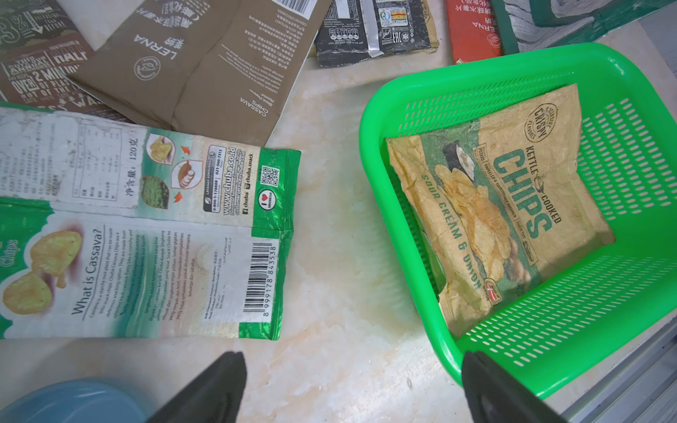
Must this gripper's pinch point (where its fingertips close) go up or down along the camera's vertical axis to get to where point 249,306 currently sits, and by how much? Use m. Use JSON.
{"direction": "down", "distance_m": 0.025}

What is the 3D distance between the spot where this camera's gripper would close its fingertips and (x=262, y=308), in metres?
0.155

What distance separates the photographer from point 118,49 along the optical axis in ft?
0.757

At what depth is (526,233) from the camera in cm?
28.8

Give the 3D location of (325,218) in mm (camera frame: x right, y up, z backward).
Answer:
(-22, 3, -264)

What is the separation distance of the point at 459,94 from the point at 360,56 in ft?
0.429

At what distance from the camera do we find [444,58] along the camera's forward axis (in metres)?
0.348

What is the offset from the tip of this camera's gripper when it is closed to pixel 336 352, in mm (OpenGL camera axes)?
(-8, -72, -142)

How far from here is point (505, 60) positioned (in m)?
0.237

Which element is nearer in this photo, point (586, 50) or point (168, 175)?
point (168, 175)

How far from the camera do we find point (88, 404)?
183 mm

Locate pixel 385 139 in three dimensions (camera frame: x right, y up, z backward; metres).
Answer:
(0.040, 0.076, -0.233)

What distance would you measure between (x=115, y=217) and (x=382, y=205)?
22.9cm

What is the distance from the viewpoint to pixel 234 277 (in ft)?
0.744

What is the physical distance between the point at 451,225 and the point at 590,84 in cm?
26.2

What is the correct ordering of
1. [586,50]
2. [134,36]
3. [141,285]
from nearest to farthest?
[141,285] < [134,36] < [586,50]

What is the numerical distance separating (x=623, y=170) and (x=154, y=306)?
1.797 feet

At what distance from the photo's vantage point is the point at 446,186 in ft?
0.859

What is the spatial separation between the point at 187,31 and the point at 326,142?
0.172m

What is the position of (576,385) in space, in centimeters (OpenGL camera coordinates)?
(27.9, -18.5, -28.5)

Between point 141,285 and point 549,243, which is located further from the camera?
point 549,243

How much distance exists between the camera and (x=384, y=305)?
10.06 inches

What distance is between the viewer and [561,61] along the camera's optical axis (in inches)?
10.28

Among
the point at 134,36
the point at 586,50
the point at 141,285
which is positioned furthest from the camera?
the point at 586,50

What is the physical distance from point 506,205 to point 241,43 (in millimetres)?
347

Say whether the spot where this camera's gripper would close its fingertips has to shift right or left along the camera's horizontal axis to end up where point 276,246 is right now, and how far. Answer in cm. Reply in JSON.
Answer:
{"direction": "left", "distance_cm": 6.9}

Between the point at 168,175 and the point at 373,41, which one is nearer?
the point at 168,175
